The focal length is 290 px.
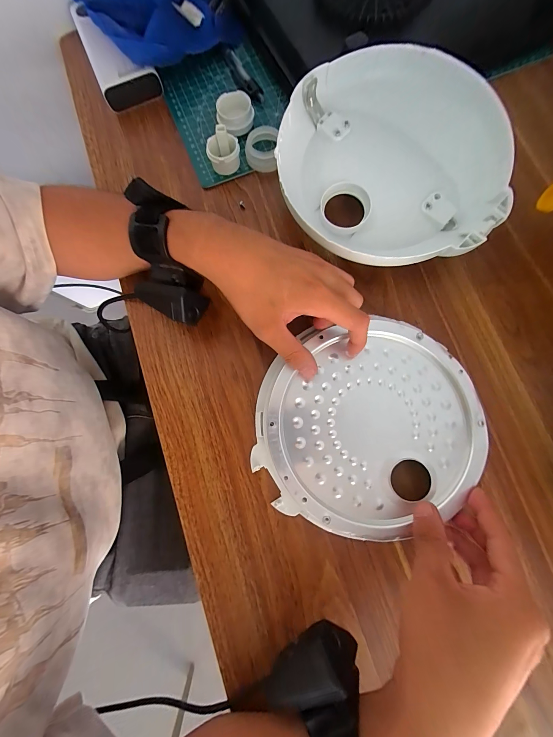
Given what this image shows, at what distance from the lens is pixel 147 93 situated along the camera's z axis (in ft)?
1.126

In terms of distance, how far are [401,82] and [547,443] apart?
366mm

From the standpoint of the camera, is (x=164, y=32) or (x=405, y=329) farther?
(x=164, y=32)

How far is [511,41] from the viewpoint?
0.341 metres

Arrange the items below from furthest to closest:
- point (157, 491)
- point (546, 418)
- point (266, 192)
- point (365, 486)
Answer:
point (157, 491), point (266, 192), point (546, 418), point (365, 486)

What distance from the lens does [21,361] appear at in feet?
0.835

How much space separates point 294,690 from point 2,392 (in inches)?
12.01

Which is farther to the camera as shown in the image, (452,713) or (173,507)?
(173,507)

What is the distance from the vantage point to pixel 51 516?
253mm

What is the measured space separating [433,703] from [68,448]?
1.108 feet

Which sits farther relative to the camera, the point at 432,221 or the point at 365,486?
the point at 432,221

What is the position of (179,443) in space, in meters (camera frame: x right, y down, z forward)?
(-0.091, 0.071, 0.272)

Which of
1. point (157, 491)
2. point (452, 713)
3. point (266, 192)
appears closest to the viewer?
point (452, 713)

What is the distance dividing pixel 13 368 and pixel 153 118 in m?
0.330

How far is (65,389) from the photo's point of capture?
29.9cm

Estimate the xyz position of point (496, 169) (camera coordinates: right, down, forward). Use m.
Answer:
(0.203, -0.184, 0.267)

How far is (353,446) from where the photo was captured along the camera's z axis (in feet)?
0.819

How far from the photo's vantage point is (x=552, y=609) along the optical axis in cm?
23.9

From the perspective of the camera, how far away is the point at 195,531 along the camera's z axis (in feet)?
0.846

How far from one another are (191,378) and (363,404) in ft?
0.543

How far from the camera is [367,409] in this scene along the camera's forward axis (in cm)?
25.6

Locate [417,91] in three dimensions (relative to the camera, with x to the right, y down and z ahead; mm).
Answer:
(134, -263, 274)

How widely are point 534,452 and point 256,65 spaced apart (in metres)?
0.534
